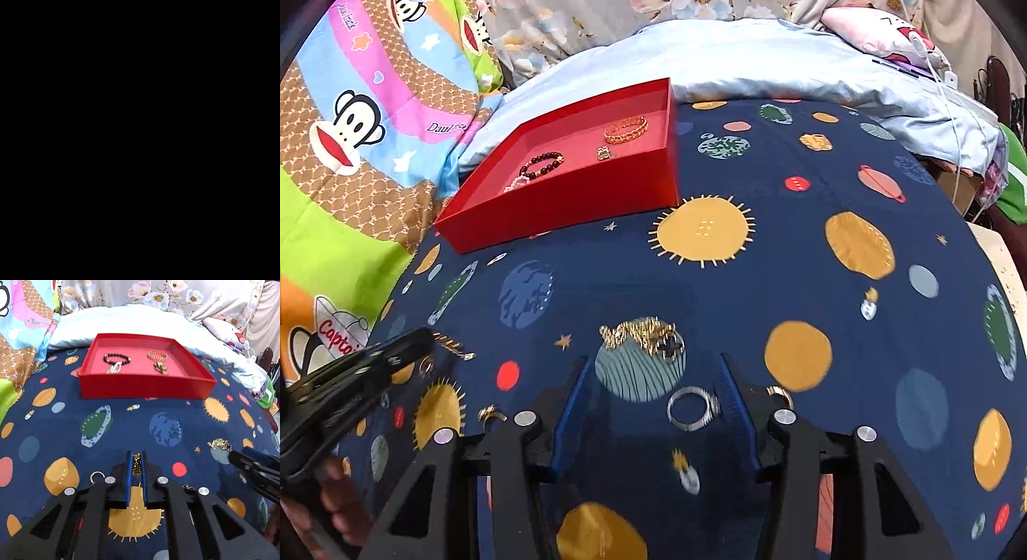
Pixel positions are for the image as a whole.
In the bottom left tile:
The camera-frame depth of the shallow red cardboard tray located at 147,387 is 20.7 cm.
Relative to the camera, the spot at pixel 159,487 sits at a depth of 7.4 cm.
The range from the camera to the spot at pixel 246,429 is 22.1 cm.
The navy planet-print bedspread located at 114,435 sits 17.2 cm from the camera.
